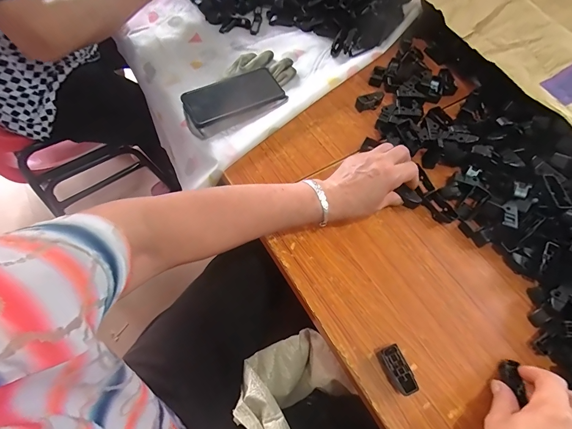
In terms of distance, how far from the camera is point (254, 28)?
651 mm

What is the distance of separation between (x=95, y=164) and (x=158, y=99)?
365 millimetres

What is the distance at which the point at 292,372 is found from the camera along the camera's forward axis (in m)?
0.49

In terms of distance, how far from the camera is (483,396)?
35.6 centimetres

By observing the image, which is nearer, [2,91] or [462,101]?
[462,101]

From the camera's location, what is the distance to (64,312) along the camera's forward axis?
0.711 feet

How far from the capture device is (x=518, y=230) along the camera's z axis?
42.2 centimetres

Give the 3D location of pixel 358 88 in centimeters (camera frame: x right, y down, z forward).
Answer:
(13.1, -22.8, 58.6)

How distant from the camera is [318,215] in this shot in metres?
0.39

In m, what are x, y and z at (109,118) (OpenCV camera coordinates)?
(-0.434, -0.235, 0.799)

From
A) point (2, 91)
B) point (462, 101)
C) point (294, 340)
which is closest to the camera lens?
point (294, 340)

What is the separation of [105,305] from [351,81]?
0.53 metres

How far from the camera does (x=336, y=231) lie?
0.45 meters

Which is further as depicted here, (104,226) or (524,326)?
(524,326)

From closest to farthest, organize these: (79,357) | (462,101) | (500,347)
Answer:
(79,357), (500,347), (462,101)

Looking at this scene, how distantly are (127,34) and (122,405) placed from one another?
25.51 inches

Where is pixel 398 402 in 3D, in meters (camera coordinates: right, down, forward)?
(0.122, 0.204, 0.354)

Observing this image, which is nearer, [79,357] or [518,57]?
[79,357]

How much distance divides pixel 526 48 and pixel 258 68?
42.5 cm

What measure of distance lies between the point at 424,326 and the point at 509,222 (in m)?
0.17

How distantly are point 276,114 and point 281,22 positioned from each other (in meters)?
0.26

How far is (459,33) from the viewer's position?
0.56 metres

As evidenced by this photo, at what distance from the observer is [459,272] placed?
427 mm
